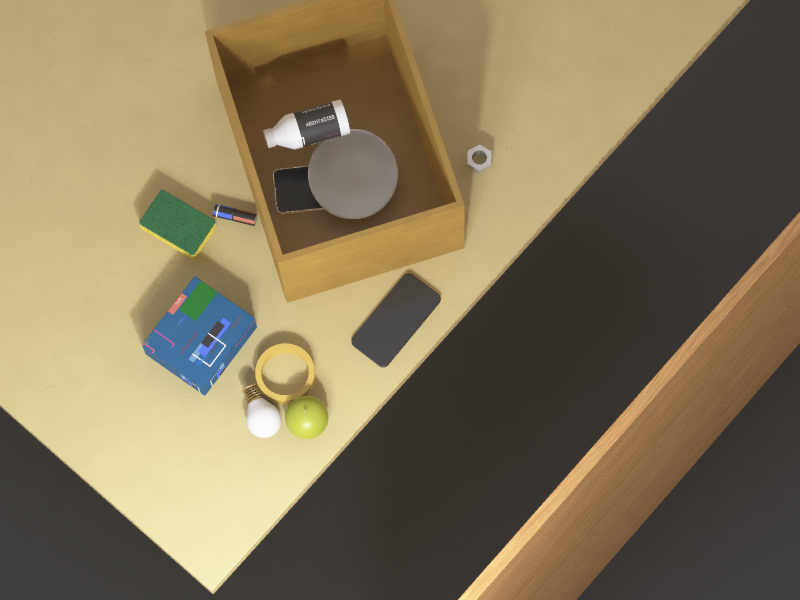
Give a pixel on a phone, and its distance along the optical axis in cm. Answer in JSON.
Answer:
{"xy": [396, 320], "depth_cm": 447.1}

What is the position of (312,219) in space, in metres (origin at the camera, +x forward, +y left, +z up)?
(4.527, 0.142, 0.130)

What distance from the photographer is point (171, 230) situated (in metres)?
4.498

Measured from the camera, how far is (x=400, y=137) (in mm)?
4563

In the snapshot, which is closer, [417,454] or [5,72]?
[5,72]

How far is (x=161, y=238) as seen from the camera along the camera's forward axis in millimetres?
4508

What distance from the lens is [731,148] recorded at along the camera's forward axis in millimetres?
5540

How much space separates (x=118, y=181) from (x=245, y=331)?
1.142 ft

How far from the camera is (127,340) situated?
448.0cm

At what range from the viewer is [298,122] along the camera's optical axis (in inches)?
174.71

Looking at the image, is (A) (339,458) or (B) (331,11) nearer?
(B) (331,11)

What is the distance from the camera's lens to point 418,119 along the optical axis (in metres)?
4.505

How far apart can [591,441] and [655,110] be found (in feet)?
2.264

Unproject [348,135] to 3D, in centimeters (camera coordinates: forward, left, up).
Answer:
(450.5, 8.3, 26.5)

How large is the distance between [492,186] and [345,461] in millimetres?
1008

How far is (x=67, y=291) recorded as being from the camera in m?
4.505

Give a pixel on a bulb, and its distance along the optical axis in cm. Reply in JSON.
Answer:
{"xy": [260, 413], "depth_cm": 438.5}

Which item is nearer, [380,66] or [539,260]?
[380,66]

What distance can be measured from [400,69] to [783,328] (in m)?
0.909
